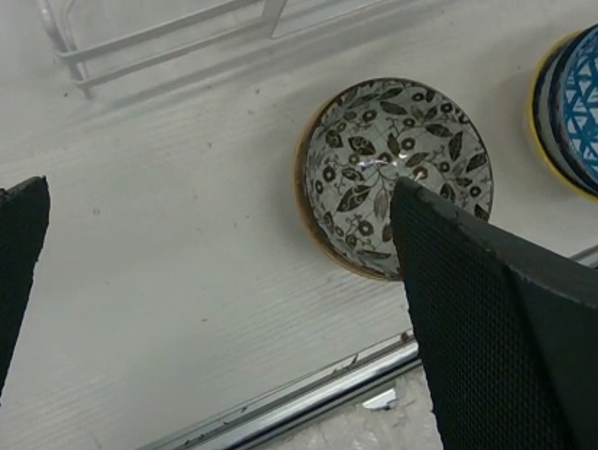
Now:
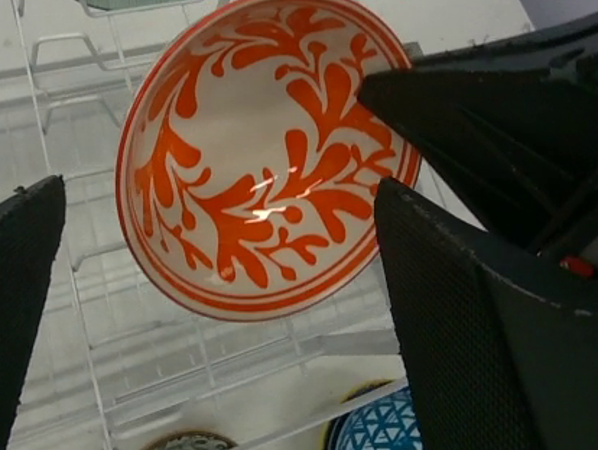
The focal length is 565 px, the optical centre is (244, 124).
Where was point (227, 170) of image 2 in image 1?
out of view
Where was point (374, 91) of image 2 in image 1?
moved
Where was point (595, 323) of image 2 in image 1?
on the gripper
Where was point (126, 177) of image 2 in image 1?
moved
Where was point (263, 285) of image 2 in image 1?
moved
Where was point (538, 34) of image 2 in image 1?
moved
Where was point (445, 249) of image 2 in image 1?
on the gripper
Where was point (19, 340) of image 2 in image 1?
on the gripper
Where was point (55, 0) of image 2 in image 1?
out of view
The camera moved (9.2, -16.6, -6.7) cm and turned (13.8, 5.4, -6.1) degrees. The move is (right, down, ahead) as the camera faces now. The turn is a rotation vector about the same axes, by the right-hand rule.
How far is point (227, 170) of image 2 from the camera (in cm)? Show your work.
Match in image 1: out of view, so can't triangulate
Estimated depth ≈ 21.5 cm
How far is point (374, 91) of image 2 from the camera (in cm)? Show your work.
Match in image 1: it moved, so can't triangulate
Estimated depth ≈ 19.6 cm
